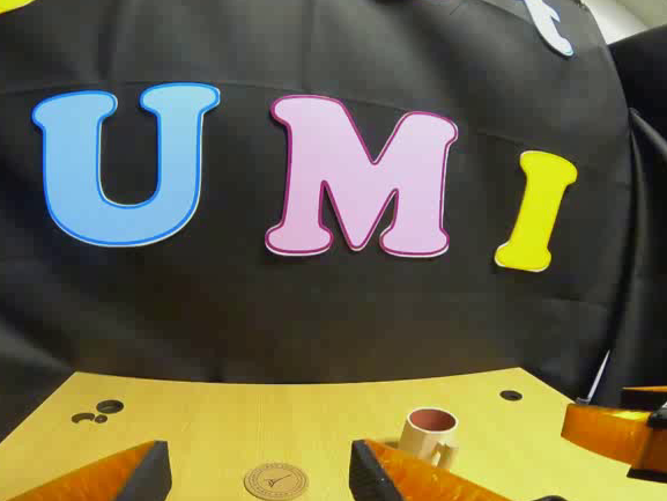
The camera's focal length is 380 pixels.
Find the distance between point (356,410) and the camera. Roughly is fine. 65 cm
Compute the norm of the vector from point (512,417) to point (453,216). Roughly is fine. 48 cm
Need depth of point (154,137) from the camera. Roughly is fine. 53 cm
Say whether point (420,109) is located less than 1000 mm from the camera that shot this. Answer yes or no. yes
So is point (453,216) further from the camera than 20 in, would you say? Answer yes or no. yes
